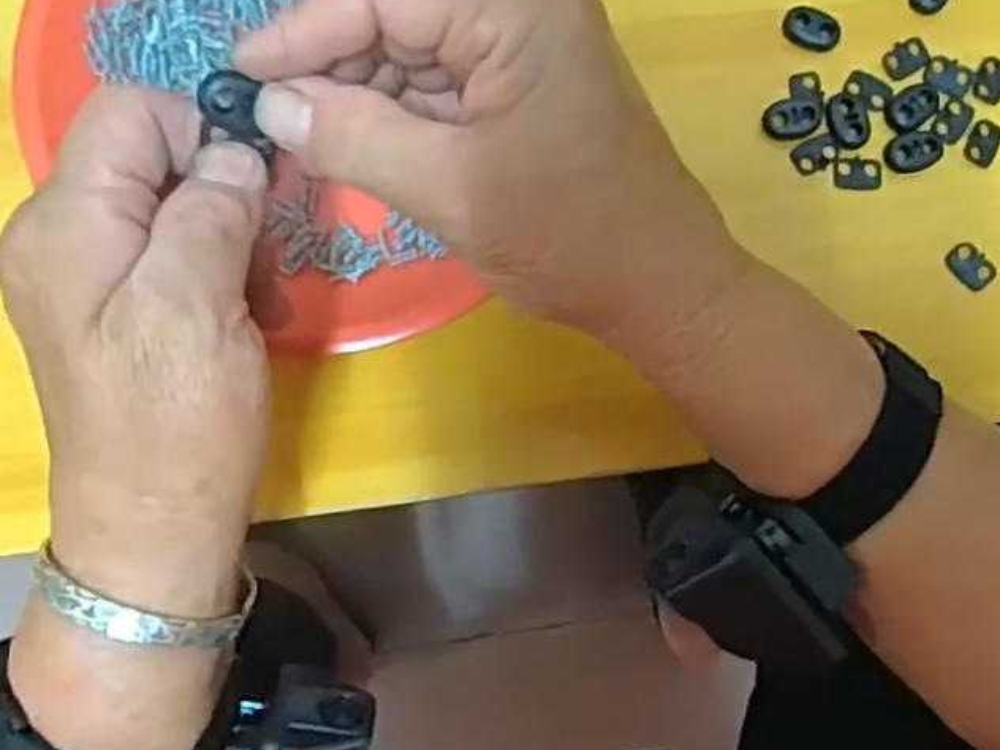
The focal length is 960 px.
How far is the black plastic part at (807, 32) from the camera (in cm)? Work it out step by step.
Edges: (781, 29), (841, 29)
Actual span ~ 2.3 cm
Apparent span = 841 - 781 = 60 px
Depth = focal length * actual span / apparent span = 960 * 2.3 / 60 = 36.8 cm
